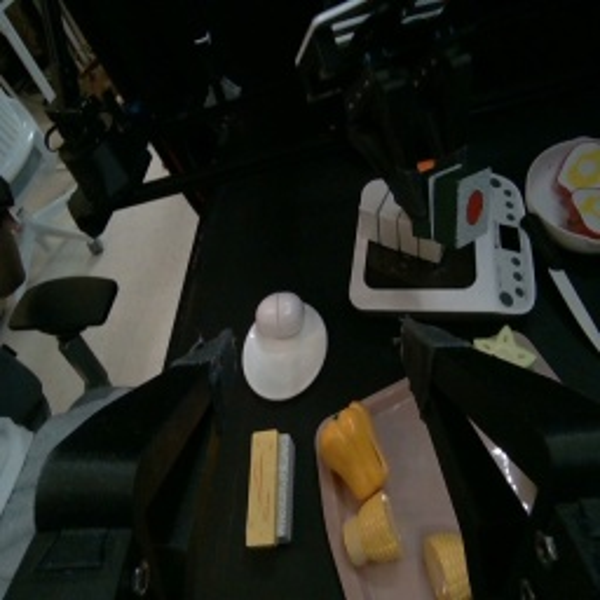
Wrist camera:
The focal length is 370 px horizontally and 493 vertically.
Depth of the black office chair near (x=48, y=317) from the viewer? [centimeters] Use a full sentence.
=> The z-distance from the camera to the black office chair near (x=48, y=317) is 65.6cm.
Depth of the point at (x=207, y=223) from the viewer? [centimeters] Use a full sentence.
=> The z-distance from the camera to the point at (x=207, y=223) is 59.2cm.
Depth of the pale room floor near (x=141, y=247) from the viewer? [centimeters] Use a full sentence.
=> The z-distance from the camera to the pale room floor near (x=141, y=247) is 165.2cm.
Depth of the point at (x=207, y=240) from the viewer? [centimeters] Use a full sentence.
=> The z-distance from the camera to the point at (x=207, y=240) is 57.0cm.
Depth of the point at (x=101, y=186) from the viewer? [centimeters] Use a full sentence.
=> The z-distance from the camera to the point at (x=101, y=186) is 57.4cm.
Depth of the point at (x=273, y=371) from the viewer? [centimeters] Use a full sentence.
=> The z-distance from the camera to the point at (x=273, y=371) is 41.7cm.
